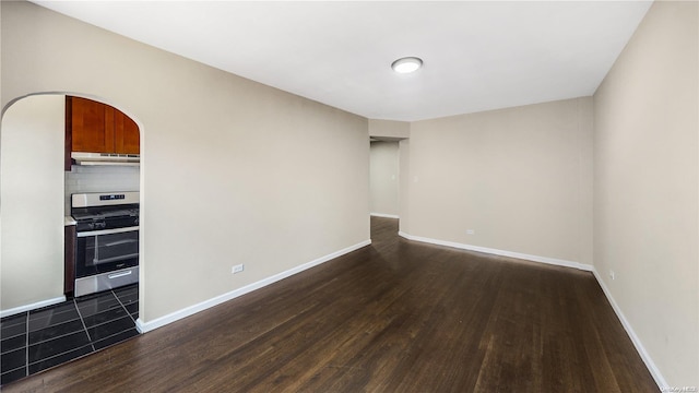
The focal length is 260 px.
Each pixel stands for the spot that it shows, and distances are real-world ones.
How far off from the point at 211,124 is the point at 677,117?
368 cm

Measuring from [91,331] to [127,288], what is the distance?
1013mm

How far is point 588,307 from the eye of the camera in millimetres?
2799

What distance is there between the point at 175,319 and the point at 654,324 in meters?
3.96

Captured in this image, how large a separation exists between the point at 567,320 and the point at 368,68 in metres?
3.26

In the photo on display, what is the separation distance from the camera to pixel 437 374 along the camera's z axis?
186 centimetres

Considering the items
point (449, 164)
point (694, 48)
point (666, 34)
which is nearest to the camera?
point (694, 48)

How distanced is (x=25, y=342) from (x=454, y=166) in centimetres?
589

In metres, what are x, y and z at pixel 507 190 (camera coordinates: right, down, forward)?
(2.78, -0.11, 4.59)

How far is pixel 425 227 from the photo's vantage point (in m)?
5.57

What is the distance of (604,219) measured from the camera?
3182 mm

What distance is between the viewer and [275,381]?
1808mm

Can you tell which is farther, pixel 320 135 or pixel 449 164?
pixel 449 164

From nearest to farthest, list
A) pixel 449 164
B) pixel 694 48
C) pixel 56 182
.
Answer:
pixel 694 48 → pixel 56 182 → pixel 449 164

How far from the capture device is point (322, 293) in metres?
3.19

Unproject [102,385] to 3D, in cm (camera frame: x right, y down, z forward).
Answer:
(-166, 127, 175)

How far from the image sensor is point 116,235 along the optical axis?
10.3 ft

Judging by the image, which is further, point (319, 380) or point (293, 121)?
point (293, 121)

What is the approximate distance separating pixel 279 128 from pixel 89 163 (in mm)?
2194

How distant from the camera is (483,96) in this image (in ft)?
12.6

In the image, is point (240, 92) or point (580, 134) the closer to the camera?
point (240, 92)

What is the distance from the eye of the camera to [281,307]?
2846 mm

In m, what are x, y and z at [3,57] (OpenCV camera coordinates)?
(-2.29, -0.92, 1.73)
